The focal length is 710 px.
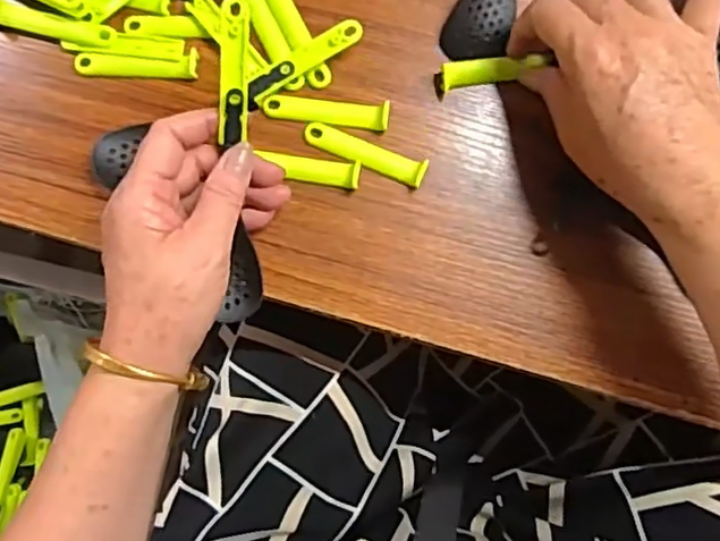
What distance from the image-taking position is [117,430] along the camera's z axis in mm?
340

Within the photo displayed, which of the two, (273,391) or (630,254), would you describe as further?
(273,391)

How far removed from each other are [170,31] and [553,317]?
0.951 ft

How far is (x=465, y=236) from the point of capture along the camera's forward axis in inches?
16.63

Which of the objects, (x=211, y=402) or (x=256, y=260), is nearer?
(x=256, y=260)

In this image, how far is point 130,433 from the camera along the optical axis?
345 millimetres

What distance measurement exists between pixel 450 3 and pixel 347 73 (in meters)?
0.08

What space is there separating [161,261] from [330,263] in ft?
0.36

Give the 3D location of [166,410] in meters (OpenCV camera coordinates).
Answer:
(-0.100, 0.072, 0.361)

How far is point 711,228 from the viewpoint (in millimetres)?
329

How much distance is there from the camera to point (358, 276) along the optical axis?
1.371 ft

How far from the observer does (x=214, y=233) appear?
1.161 feet

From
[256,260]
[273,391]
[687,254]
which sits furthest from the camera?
[273,391]

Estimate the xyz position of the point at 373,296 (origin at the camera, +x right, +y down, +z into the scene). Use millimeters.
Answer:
(8, 15, 417)

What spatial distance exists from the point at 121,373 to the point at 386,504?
0.22 metres

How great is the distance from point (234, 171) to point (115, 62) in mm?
126

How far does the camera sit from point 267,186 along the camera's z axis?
0.40 m

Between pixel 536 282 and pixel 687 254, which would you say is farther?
pixel 536 282

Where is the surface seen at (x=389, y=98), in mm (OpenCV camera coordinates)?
(18, -105, 430)

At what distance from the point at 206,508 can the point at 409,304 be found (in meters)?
0.20

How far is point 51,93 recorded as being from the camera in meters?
0.43

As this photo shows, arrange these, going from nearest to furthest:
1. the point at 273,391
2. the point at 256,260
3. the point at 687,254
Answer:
the point at 687,254 → the point at 256,260 → the point at 273,391

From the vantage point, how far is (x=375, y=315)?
16.39 inches
